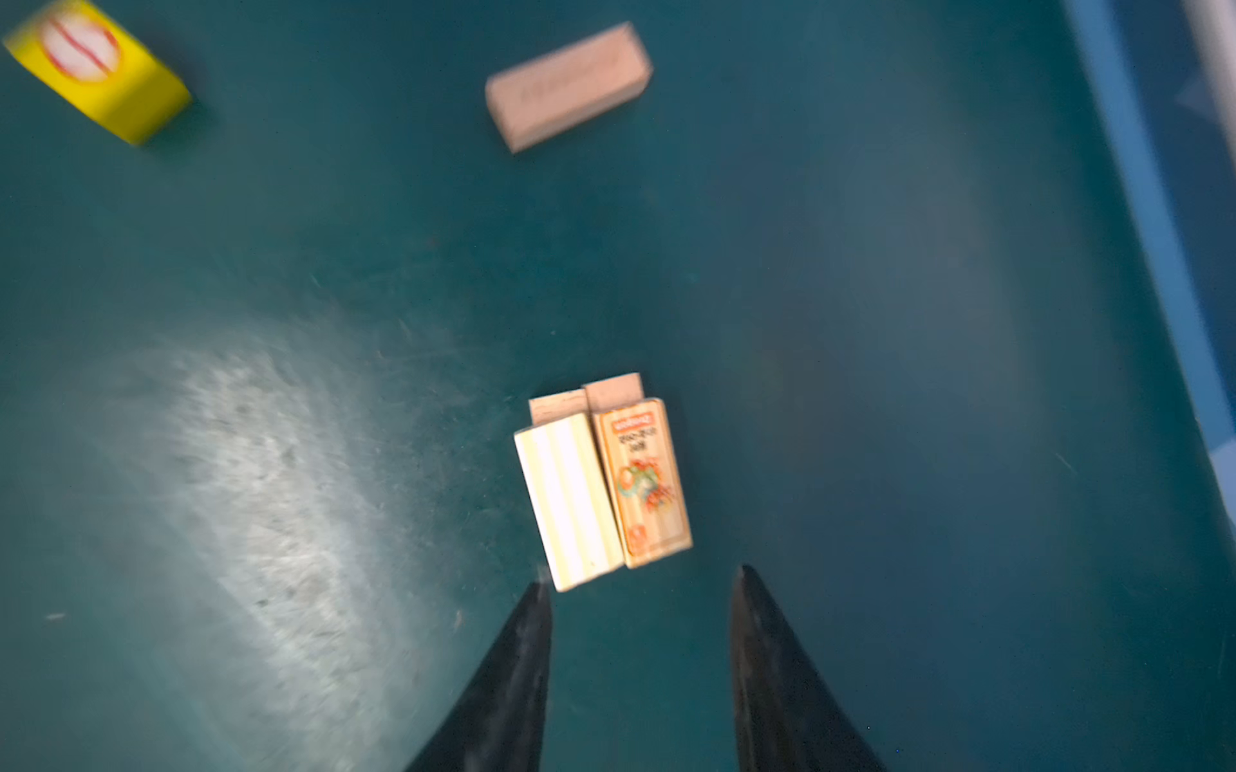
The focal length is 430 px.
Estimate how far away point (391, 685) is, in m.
0.177
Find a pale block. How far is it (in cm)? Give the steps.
Position in the image: (547, 94)
Opposite edges: (493, 118), (645, 51)
Apparent size = √((645 - 493)² + (118 - 51)²) = 166 px
Real size ≈ 8.0 cm
Distance from the camera = focal length · real size / apparent size = 430 · 8.0 / 166 = 20.7 cm
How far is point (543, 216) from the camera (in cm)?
20.6
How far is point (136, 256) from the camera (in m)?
0.167
